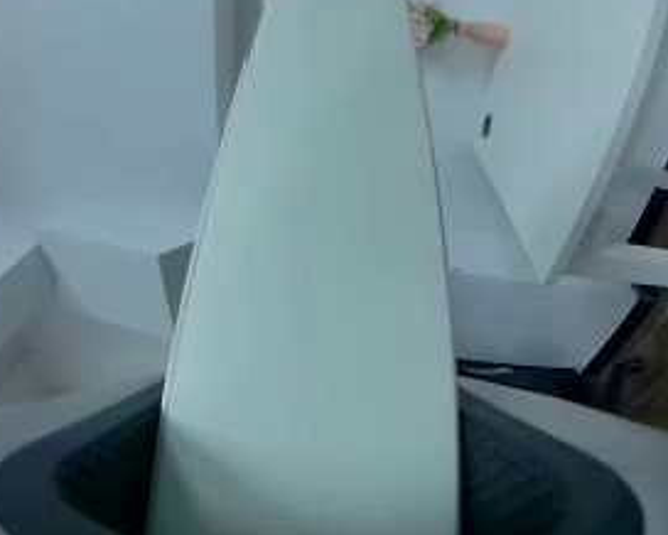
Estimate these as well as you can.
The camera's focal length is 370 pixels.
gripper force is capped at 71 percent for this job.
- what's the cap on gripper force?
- it's capped at 71 percent.
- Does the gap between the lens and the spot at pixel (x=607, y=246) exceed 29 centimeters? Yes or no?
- yes
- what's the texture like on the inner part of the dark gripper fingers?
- they have a bumpy, grid-like texture.
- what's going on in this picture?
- a long, smooth pale green panel stands between two dark gripper fingers, with white surfaces around it and some flowers near the top.
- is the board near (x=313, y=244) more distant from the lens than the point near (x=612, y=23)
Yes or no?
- no
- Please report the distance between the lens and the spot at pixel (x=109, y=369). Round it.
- ~210 centimeters
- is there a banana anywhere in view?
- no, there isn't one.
